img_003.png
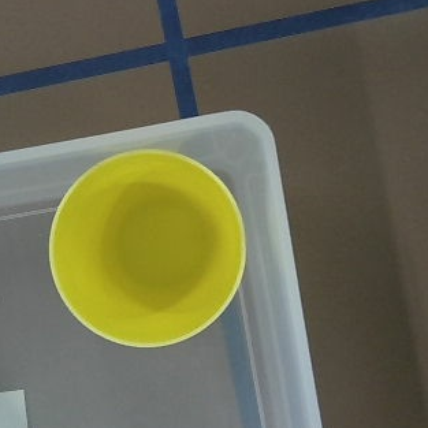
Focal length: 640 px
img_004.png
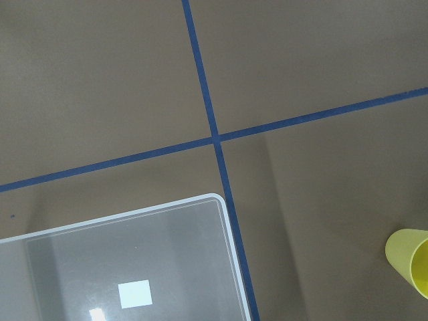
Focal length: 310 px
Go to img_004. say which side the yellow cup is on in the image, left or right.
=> Right.
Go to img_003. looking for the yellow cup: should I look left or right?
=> Left.
